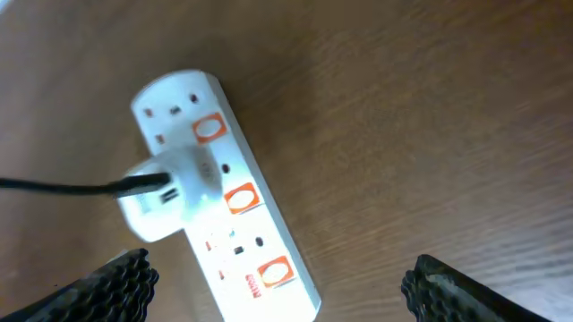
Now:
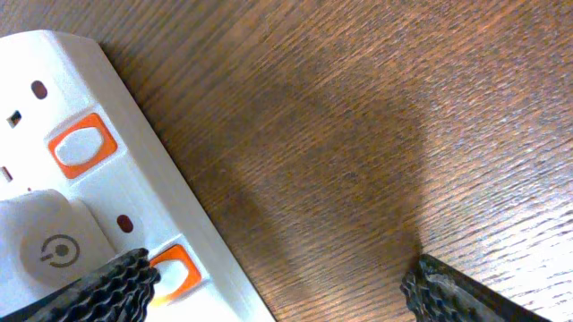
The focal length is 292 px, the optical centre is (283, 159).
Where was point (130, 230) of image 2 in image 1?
[228, 172]
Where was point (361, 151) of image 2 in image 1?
[347, 146]
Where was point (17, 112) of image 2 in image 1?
[177, 108]
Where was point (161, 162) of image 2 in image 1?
[244, 142]
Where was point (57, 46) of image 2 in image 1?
[205, 79]
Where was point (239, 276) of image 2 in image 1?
[276, 209]
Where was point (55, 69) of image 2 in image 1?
[202, 89]
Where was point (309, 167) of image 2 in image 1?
[320, 153]
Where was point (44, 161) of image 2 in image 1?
[187, 133]
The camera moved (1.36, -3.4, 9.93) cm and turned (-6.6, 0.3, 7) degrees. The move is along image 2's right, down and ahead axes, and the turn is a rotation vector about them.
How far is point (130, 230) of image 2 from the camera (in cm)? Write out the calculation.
Same point in image 1: (228, 172)
Lens distortion: small
With the camera's turn undone = (228, 172) rotated by (6.6, -0.3, -7) degrees = (226, 145)
Disparity in x = 226 - 130 = 96 px
Pixels from centre = 226 - 283 = -57 px
Depth = (focal length * move right - pixels from centre * move ahead) / disparity = (292 * 1.36 - (-57) * 9.93) / 96 = (397.12 - (-566.01)) / 96 = 963.13 / 96 = 10.0 cm
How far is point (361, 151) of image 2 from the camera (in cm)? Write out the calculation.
Same point in image 1: (347, 146)
Lens distortion: small
With the camera's turn undone = (347, 146) rotated by (6.6, -0.3, -7) degrees = (342, 104)
Disparity in y = 104 - 151 = -47 px
Pixels from centre = 104 - 159 = -55 px
Depth = (focal length * move down - pixels from centre * move ahead) / disparity = (292 * (-3.4) - (-55) * 9.93) / (-47) = (-992.8 - (-546.15)) / (-47) = -446.65 / (-47) = 9.5 cm
